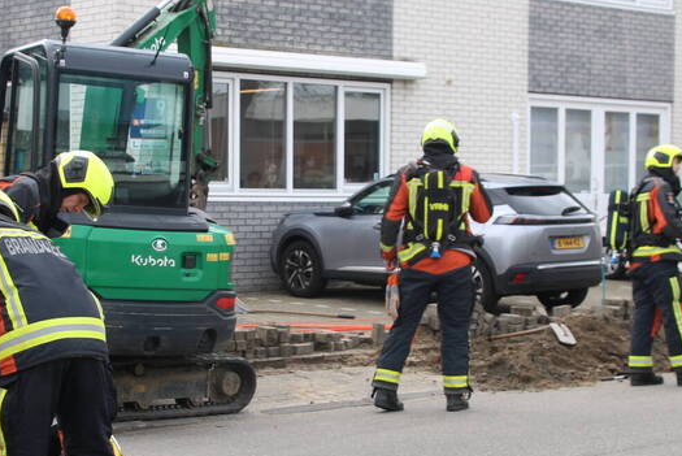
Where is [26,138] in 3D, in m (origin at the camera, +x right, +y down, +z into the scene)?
(-2.15, -0.61, 9.07)

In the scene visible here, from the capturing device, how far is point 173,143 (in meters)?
9.30

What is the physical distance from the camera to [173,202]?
925cm

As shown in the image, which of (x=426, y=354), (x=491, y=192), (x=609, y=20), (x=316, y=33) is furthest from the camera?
(x=609, y=20)

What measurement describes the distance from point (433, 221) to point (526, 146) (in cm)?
1149

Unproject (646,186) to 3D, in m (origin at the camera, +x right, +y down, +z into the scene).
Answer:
(2.58, -0.35, 11.38)

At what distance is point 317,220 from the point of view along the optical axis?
1679 cm

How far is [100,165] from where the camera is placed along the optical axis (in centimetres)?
574

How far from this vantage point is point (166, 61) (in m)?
9.31

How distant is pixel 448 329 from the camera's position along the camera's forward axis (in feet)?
32.3

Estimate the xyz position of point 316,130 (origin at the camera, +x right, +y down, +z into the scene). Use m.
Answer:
(-0.34, -1.35, 18.51)

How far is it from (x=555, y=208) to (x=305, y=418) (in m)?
6.18

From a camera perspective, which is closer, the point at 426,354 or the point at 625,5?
the point at 426,354

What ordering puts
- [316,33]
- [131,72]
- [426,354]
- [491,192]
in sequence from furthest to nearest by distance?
[316,33], [491,192], [426,354], [131,72]

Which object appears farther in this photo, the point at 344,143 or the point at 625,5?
the point at 625,5

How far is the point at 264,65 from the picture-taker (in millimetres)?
17350

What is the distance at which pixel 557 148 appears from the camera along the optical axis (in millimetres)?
21507

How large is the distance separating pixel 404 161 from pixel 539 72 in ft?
10.9

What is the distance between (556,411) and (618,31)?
1353cm

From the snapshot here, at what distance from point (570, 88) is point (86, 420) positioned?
17190mm

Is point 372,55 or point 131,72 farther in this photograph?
point 372,55

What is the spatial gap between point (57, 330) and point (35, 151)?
13.0 feet

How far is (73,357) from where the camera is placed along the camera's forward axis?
519 centimetres
